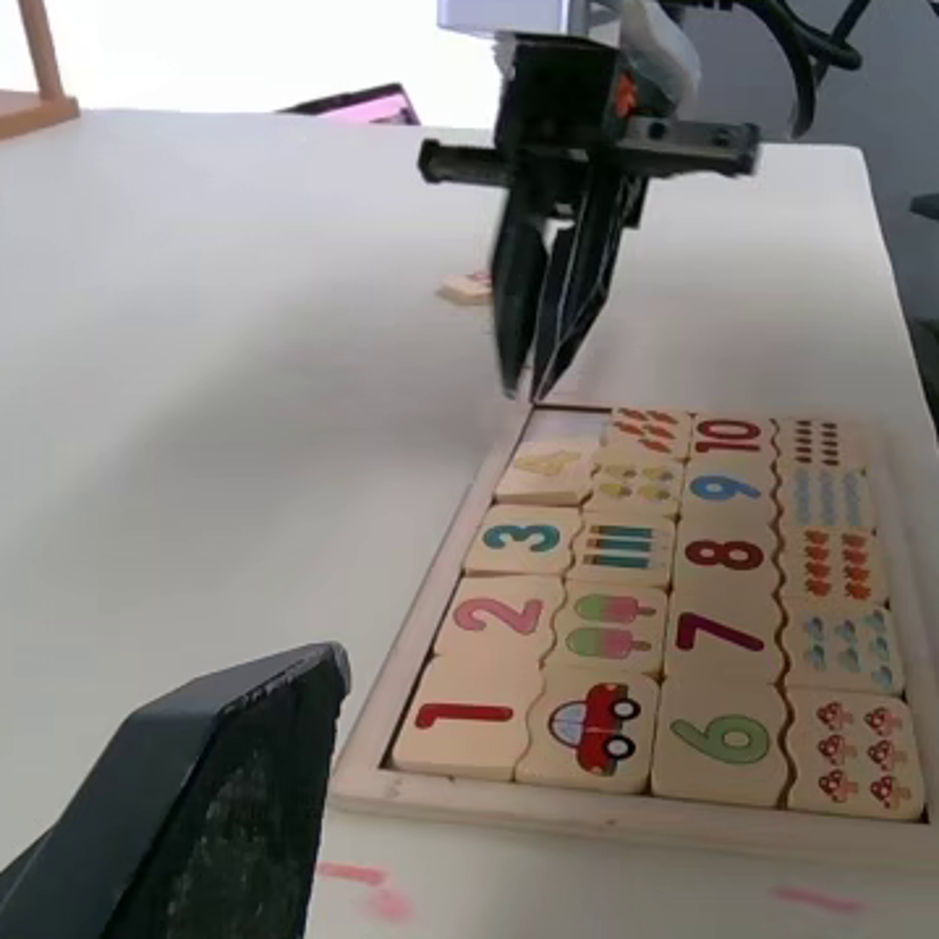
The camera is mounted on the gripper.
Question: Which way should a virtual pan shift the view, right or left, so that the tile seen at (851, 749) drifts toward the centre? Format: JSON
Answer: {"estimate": "right"}

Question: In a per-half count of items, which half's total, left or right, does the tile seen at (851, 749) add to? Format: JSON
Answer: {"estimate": "right"}

